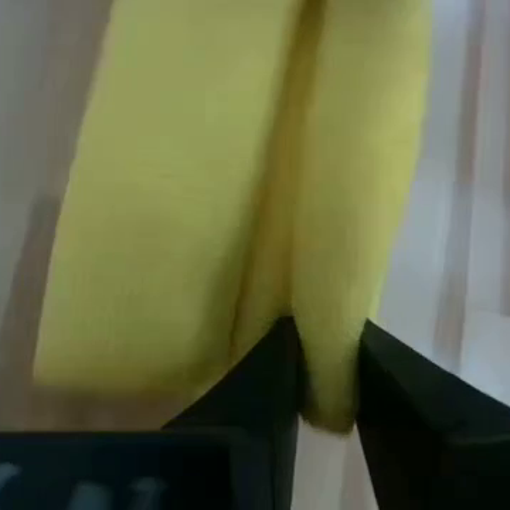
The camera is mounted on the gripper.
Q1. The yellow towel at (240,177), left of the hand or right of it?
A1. left

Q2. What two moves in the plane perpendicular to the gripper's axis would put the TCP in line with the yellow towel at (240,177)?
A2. 0.7 inches left and 1.4 inches up

